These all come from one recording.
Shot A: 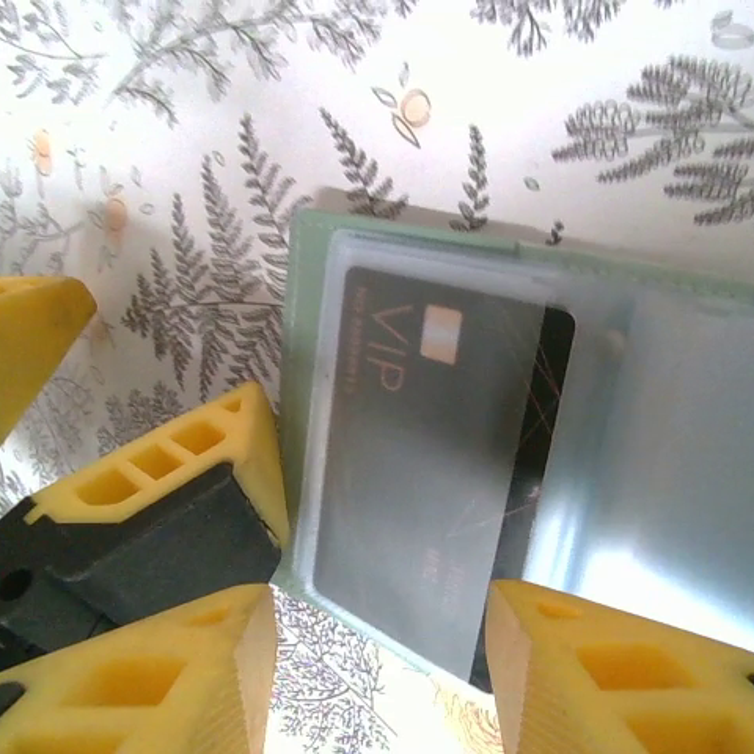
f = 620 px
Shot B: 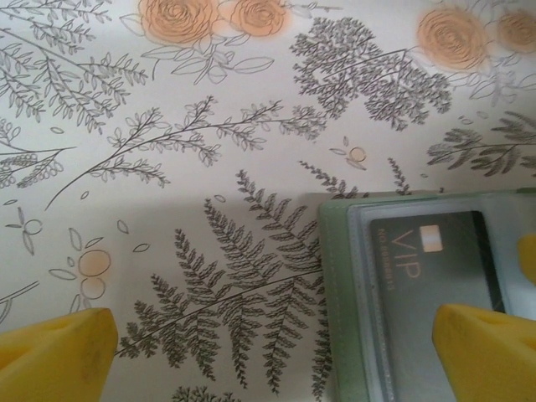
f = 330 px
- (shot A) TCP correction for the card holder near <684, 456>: right 5 centimetres, up 1 centimetre
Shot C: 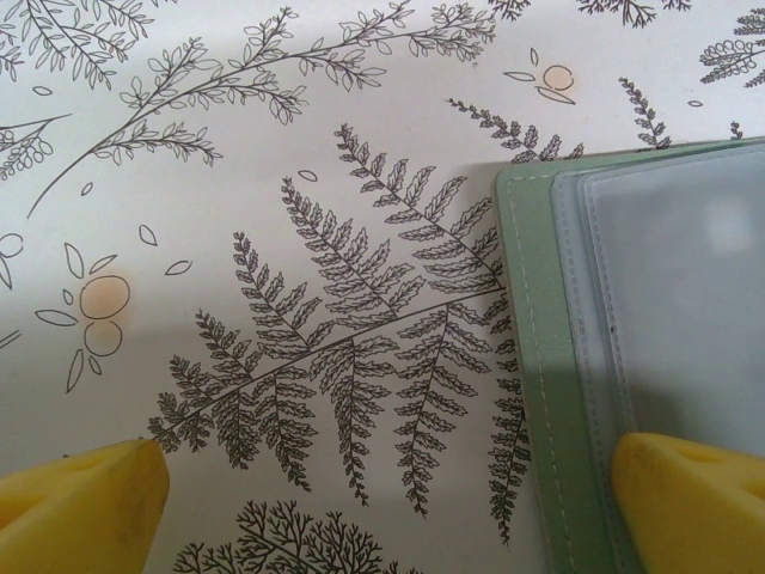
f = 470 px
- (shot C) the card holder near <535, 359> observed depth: 10 centimetres
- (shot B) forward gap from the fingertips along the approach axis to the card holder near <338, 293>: 3 centimetres
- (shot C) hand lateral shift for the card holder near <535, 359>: right 3 centimetres
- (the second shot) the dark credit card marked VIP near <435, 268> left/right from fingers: right 7 centimetres
